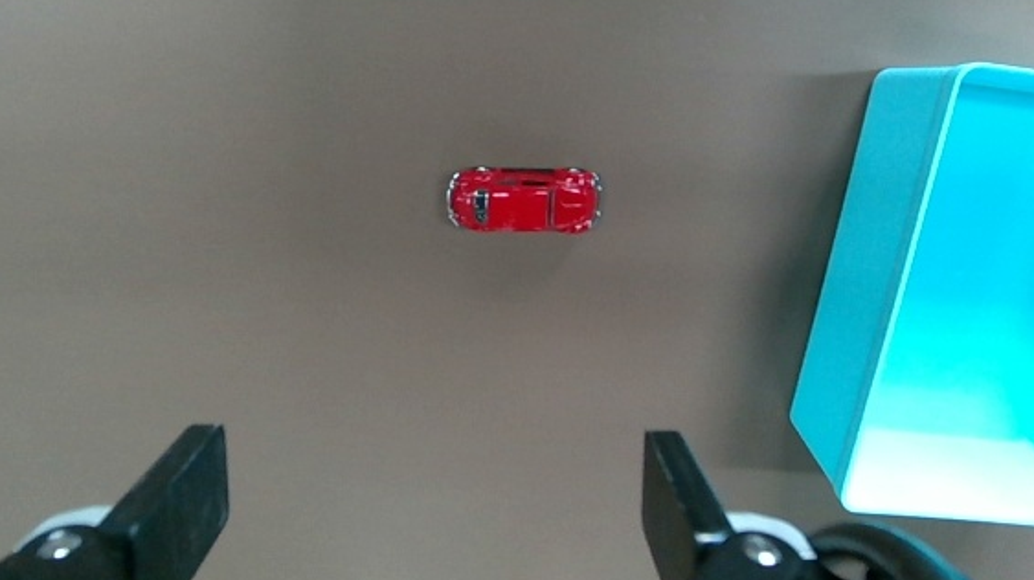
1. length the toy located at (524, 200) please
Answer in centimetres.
Probably 11.1 cm.
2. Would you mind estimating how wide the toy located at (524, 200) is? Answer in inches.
Somewhere near 1.8 in.
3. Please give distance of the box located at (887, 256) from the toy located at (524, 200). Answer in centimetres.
Roughly 25.0 cm in a straight line.
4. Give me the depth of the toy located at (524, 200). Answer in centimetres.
Estimated at 50.4 cm.
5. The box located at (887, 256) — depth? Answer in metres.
0.479 m or so.
